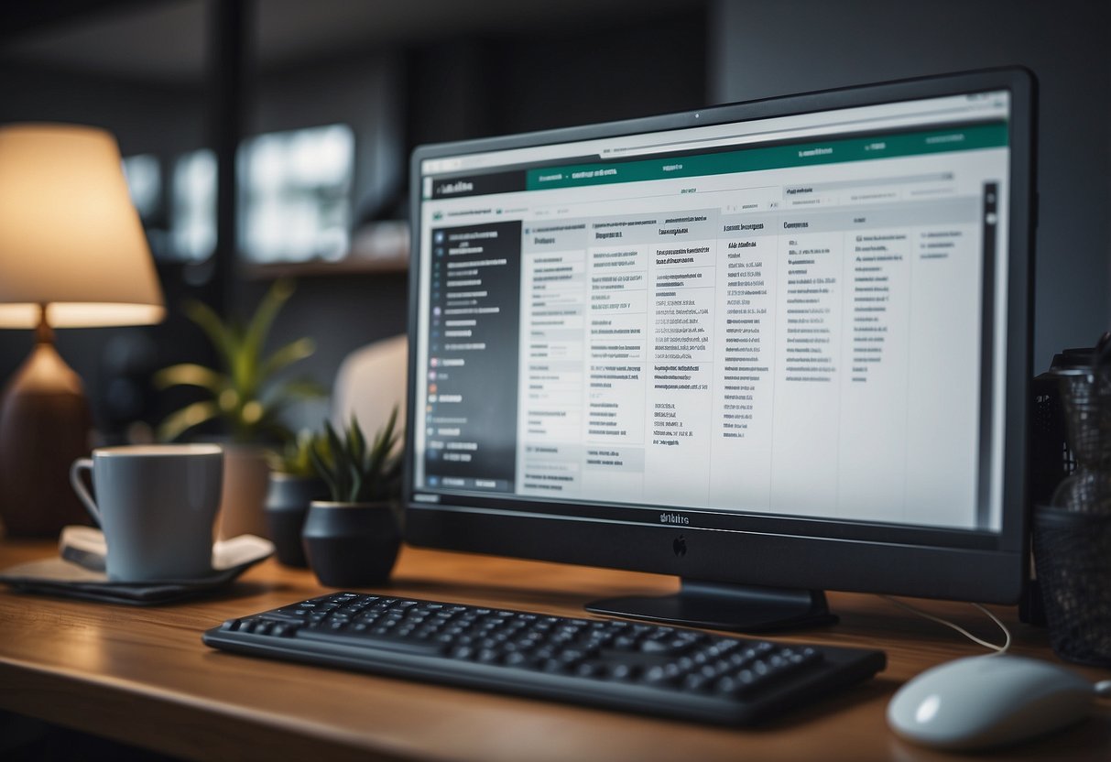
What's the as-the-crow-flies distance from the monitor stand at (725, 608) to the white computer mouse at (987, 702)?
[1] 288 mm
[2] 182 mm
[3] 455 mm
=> [1]
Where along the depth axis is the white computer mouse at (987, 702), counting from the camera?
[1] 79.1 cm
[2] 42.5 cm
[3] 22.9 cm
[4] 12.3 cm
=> [1]
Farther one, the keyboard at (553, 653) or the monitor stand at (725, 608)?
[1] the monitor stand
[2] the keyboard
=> [1]
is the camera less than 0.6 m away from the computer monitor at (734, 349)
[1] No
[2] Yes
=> [1]
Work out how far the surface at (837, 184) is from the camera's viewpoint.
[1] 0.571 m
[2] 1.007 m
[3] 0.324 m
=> [2]
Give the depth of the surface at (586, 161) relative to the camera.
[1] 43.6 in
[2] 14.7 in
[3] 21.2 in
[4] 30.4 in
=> [1]
